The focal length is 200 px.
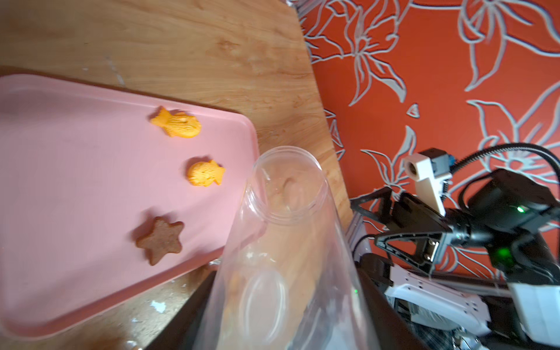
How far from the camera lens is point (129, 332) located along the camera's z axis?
21.7 cm

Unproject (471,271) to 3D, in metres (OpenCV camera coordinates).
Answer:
(0.653, 0.331, 0.679)

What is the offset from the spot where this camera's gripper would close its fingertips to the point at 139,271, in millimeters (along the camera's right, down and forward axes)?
(-170, 62, 135)

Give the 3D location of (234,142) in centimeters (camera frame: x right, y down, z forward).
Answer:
(-9.1, -4.7, 36.7)

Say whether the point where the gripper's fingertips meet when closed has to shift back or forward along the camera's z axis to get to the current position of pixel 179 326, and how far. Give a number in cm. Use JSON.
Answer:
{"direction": "back", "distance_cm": 2.2}

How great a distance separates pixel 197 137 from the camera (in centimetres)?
31.1

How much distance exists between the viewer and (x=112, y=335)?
0.206 metres

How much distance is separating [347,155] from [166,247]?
2.304 feet

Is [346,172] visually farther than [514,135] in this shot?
Yes

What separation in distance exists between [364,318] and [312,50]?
32.06 inches

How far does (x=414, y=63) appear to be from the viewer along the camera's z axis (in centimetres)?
58.7

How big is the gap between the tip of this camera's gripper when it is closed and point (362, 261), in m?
0.525

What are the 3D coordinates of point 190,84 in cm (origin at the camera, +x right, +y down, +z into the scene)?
(-15.1, -12.9, 31.9)

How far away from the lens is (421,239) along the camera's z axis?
0.957ft

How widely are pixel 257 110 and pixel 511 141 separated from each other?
681mm

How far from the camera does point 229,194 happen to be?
0.341m

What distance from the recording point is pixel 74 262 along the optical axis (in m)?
0.192

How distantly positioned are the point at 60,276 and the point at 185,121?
0.200m

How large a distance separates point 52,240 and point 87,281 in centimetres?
4.9

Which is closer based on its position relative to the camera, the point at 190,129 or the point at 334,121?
the point at 190,129

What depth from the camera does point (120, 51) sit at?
0.250 m

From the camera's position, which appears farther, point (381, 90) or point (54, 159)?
point (381, 90)

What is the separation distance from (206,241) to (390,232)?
0.285m

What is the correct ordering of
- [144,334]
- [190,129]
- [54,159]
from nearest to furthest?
[144,334], [54,159], [190,129]

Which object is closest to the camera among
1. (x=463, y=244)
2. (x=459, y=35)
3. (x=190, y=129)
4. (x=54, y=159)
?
(x=54, y=159)

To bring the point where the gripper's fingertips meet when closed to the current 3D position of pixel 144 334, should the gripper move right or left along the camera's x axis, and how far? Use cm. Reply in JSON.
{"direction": "left", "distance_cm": 4.4}

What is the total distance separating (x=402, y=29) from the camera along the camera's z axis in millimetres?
576
